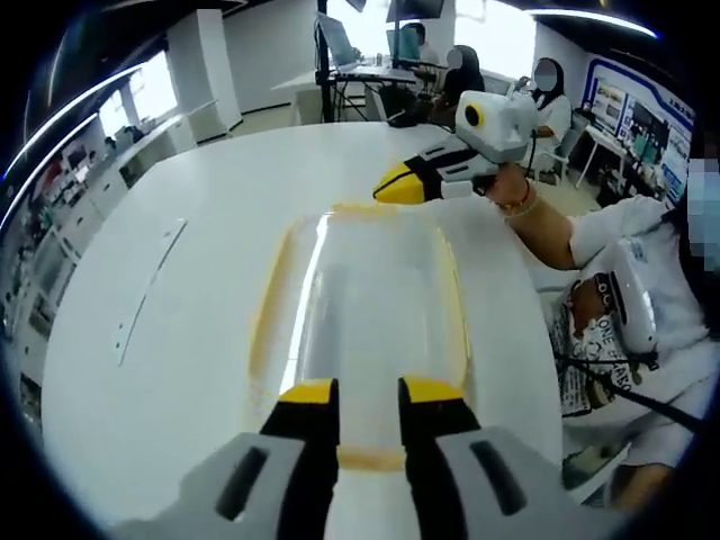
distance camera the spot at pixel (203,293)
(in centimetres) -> 26 centimetres
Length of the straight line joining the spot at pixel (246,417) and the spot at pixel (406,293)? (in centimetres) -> 21 centimetres
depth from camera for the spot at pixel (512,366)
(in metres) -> 0.20 metres
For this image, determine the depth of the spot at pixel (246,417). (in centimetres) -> 17 centimetres
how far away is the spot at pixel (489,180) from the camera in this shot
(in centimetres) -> 22 centimetres
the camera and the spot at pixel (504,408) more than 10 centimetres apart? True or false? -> True
